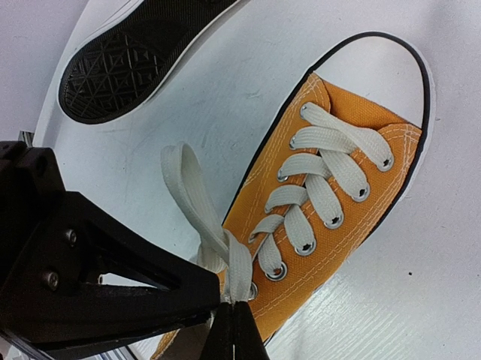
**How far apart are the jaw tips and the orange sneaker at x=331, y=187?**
6.2 centimetres.

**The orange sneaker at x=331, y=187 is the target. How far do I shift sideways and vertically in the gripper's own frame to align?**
3.8 centimetres to the right; 3.9 centimetres up.

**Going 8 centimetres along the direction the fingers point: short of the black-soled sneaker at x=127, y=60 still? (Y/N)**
Y.

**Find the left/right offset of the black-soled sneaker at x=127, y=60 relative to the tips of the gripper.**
9.8 centimetres to the left.

